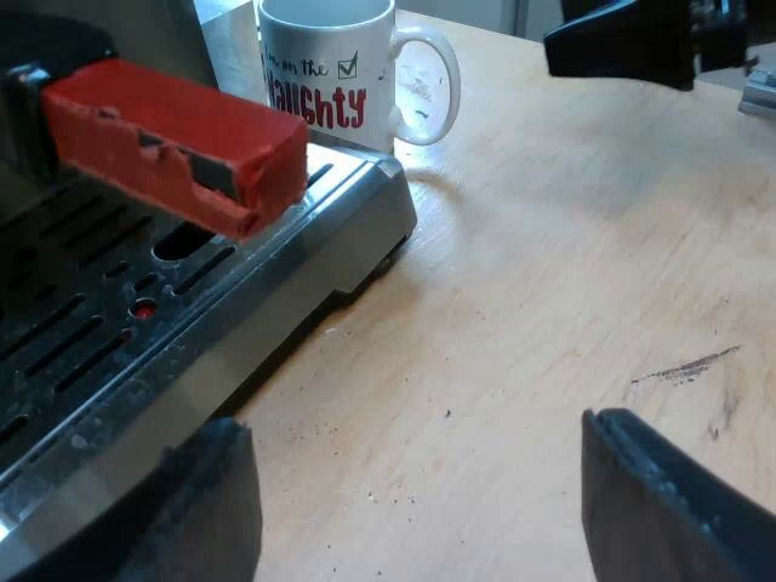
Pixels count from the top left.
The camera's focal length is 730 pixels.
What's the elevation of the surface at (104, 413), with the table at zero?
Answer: 0.05 m
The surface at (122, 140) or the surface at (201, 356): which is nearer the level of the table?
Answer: the surface at (201, 356)
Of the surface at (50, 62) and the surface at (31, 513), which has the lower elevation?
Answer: the surface at (31, 513)
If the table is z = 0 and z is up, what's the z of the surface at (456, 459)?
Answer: 0.00 m
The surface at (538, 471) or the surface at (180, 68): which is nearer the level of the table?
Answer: the surface at (538, 471)
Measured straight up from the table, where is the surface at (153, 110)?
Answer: 0.20 m
